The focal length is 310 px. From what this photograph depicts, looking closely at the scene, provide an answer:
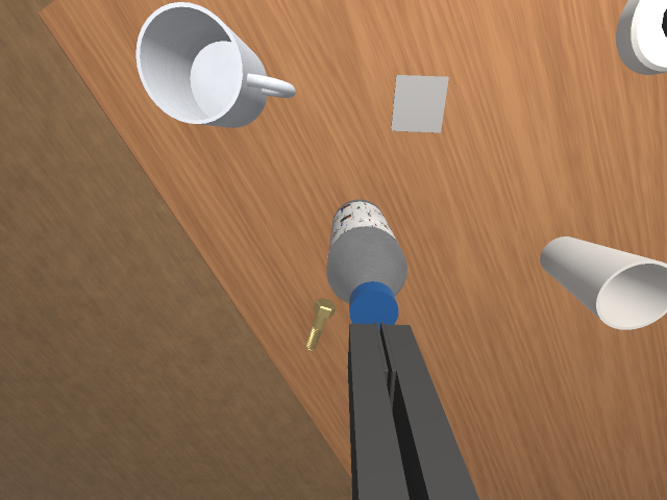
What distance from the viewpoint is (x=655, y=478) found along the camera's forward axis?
51.0 centimetres

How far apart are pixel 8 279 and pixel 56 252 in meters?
0.249

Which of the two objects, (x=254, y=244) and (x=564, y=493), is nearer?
(x=254, y=244)

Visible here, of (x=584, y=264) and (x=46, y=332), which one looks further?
(x=46, y=332)

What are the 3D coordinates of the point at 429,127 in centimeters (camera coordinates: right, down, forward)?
(10.6, -13.4, 33.9)

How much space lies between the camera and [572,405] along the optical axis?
0.465 meters

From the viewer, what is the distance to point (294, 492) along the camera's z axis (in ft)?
5.045

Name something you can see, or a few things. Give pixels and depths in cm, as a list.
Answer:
- bottle (366,264): 21.4 cm
- bolt (323,313): 39.5 cm
- cup (595,268): 30.0 cm
- tile (419,103): 33.1 cm
- mug (202,69): 32.5 cm

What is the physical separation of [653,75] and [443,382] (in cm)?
43.4

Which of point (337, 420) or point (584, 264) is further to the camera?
point (337, 420)

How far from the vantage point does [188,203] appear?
37.8 centimetres

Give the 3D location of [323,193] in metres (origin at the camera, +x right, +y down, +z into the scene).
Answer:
(-0.012, -0.068, 0.369)

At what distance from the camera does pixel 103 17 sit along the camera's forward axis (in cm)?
31.6

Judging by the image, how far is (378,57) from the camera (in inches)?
12.62

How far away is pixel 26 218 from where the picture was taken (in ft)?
3.600

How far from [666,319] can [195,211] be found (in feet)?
2.064

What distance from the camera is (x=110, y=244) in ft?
3.678

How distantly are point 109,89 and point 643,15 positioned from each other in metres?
0.534
